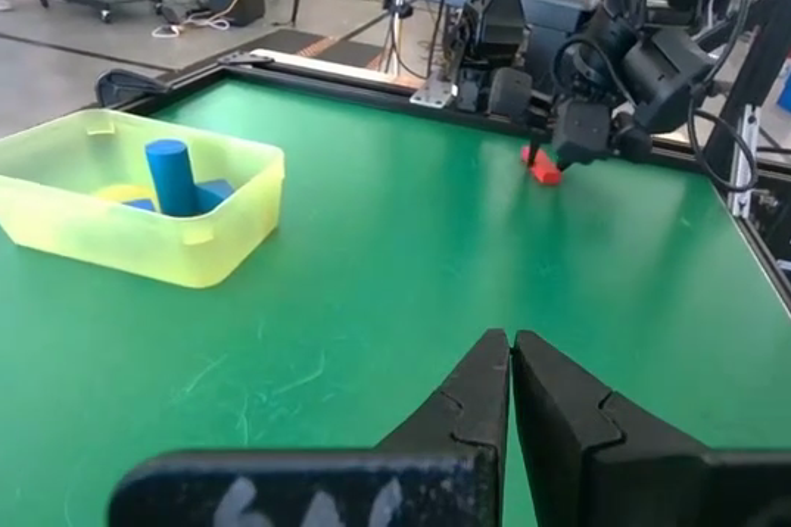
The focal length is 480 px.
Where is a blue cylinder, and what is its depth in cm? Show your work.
Location: (167, 152)
Opposite edges: (154, 181), (191, 175)
Span in the image = sqrt((191 - 154)**2 + (181 - 175)**2) = 37 px
Actual span ~ 3.0 cm
Depth = focal length * actual span / span in the image = 480 * 3.0 / 37 = 38.9 cm
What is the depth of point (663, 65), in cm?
40.8
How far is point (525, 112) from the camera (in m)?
0.524
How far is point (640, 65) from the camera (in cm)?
41.8
